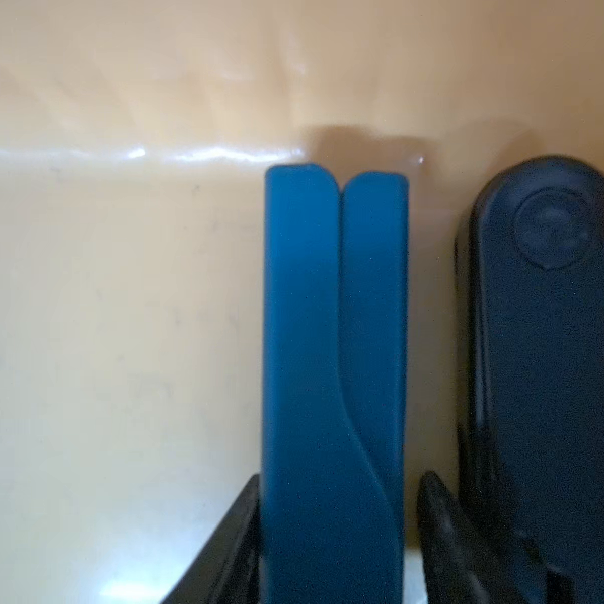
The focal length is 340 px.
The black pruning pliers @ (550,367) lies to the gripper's right.
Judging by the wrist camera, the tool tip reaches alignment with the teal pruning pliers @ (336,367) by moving up.
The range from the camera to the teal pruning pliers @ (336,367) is 2.8 inches.
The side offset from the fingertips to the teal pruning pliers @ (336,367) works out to 0.1 inches to the left.
